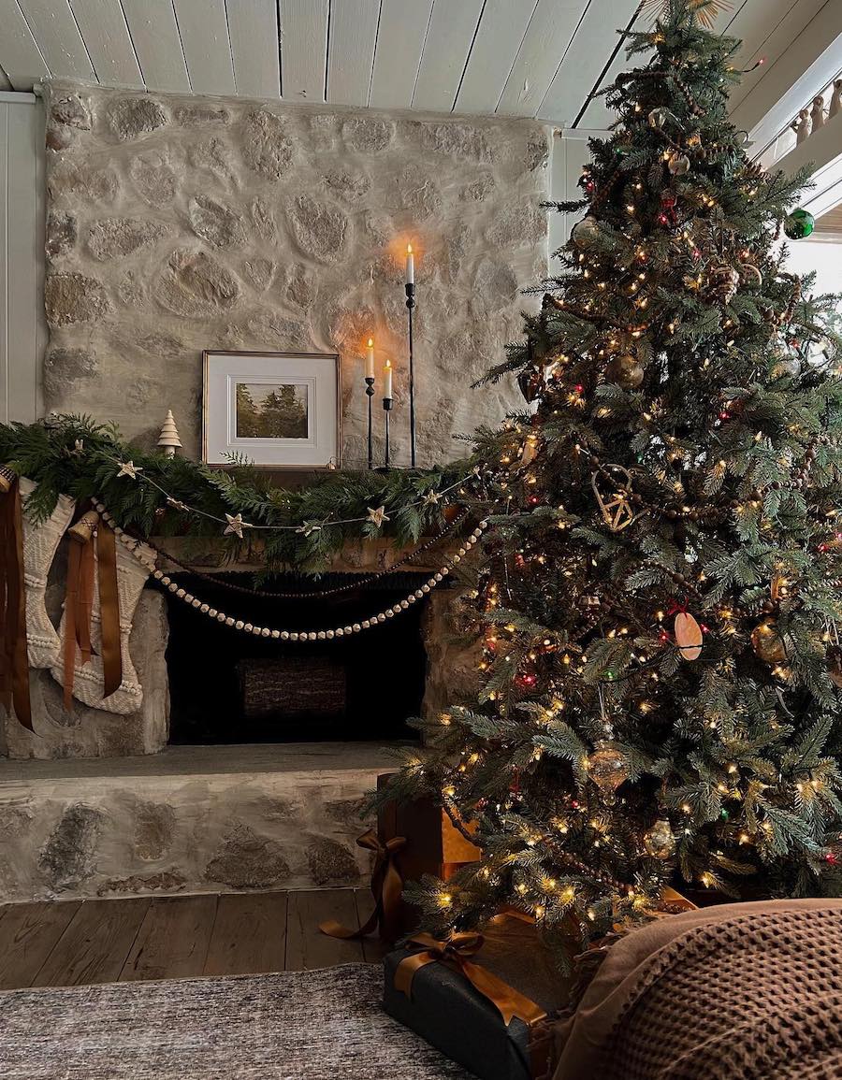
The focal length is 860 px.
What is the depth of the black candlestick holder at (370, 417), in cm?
278.7
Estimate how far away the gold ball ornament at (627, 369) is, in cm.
166.3
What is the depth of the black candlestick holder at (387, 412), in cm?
277.8
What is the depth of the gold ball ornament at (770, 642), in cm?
156.5
